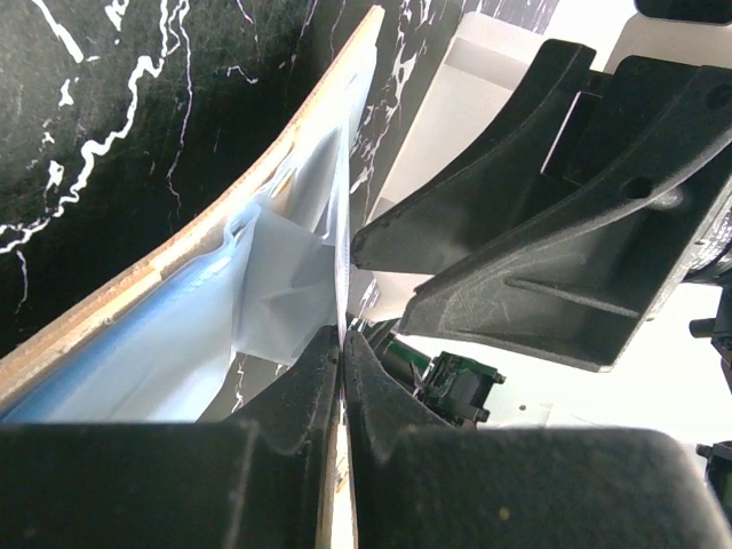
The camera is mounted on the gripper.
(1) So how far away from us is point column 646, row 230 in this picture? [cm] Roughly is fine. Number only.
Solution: 16
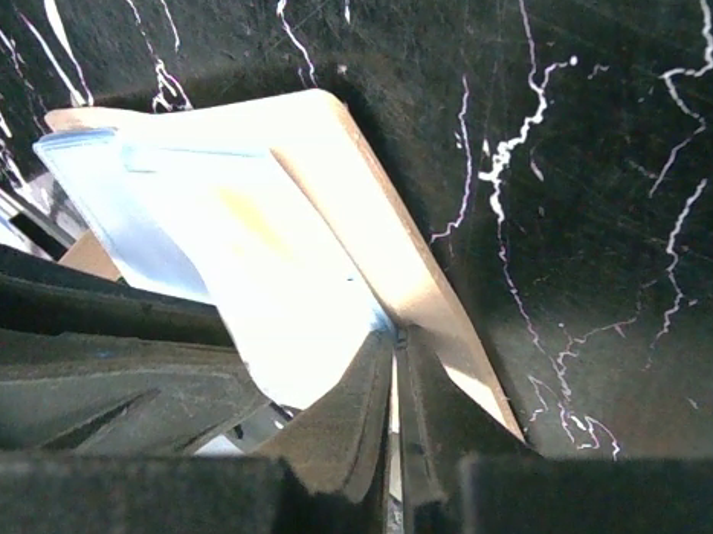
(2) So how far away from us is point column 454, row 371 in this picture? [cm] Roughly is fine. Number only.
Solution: 14
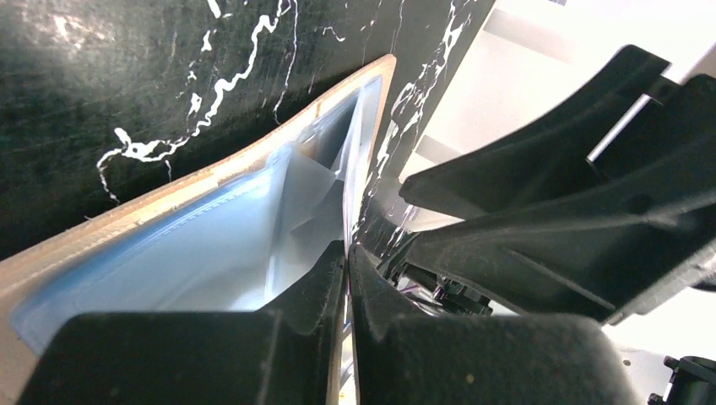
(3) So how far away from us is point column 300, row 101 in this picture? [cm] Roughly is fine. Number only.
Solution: 12
